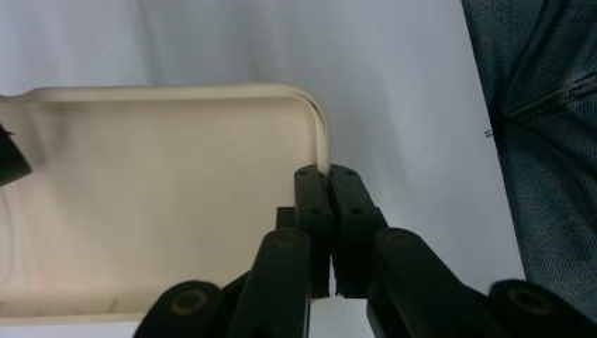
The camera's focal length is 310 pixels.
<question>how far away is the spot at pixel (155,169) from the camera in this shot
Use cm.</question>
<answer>It's 13.6 centimeters away.</answer>
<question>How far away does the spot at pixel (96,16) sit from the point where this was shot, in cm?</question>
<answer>The spot at pixel (96,16) sits about 20.0 centimeters away.</answer>
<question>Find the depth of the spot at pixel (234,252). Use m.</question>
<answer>Estimated at 0.144 meters.</answer>
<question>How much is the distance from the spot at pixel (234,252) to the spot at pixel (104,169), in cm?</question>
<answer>Estimated: 6.9 centimeters.</answer>
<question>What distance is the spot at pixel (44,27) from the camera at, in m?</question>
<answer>I'd say 0.213 meters.</answer>
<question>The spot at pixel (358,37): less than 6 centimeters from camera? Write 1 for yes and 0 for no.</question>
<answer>0</answer>
